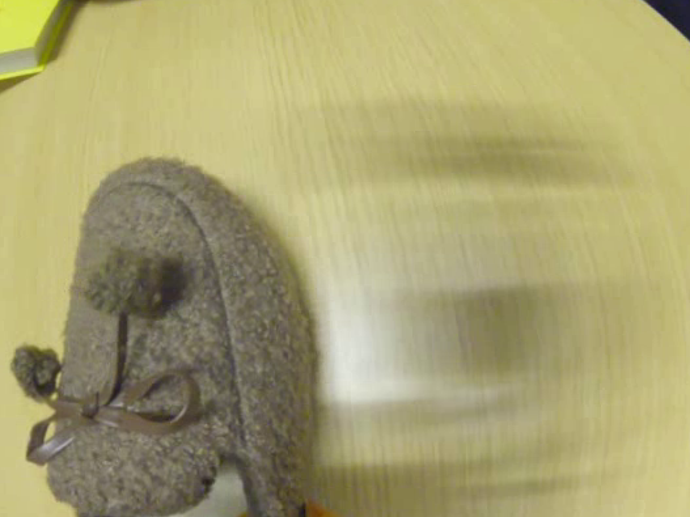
less depth (the tabletop at <542, 254> vs the brown slipper at <190, 344>) = brown slipper
the spot at <147, 71> camera depth (centimeters) = 24.6
the spot at <122, 64> observed depth (centimeters) = 25.4
depth at the spot at <38, 177> (centimeters) = 23.8
